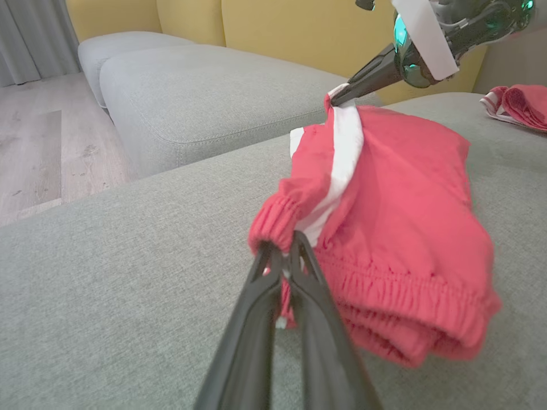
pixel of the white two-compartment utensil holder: no white two-compartment utensil holder in view
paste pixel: no paste in this image
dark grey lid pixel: not visible
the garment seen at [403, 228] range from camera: 14.5 cm
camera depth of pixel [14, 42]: 239.9 cm
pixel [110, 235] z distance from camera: 21.9 cm
